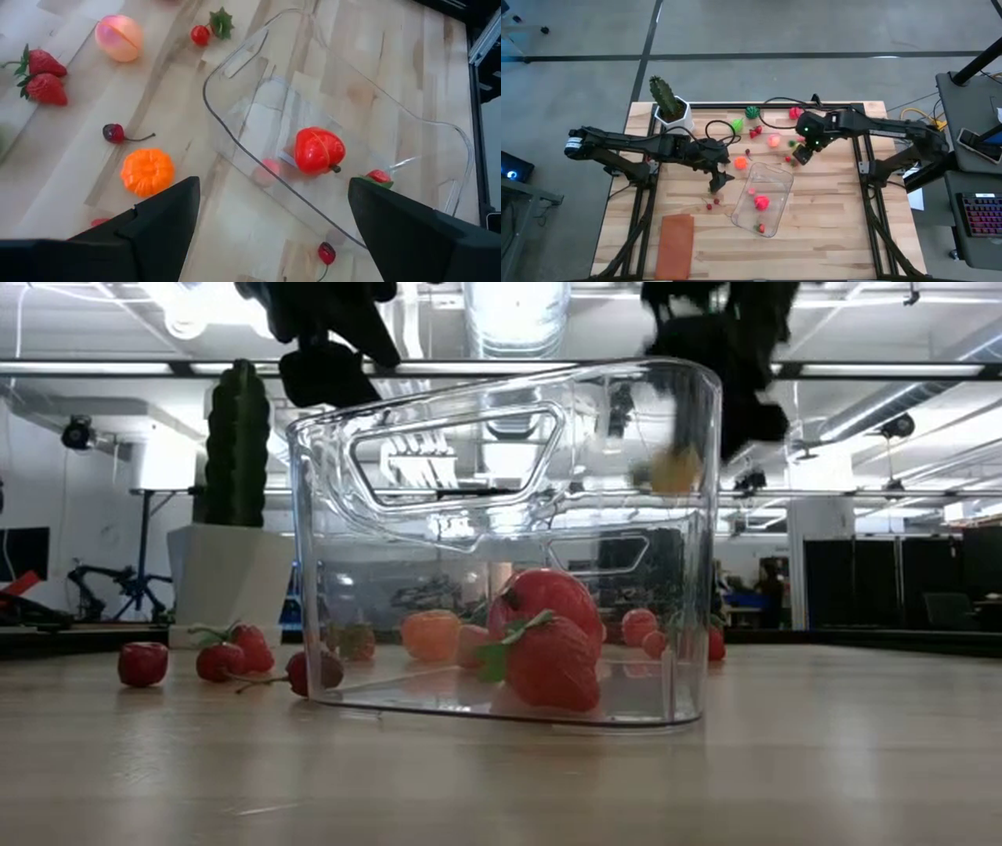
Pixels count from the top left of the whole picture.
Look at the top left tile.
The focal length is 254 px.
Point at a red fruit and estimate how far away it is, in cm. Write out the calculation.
Pixel: (318, 150)
Edges: (294, 151), (345, 151)
Span in pixels = 345 - 294 = 51 px
Actual span: about 6.1 cm
Depth = focal length * actual span / span in pixels = 254 * 6.1 / 51 = 30.4 cm
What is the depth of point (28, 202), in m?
0.25
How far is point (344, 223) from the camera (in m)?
0.32
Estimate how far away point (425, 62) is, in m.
0.45
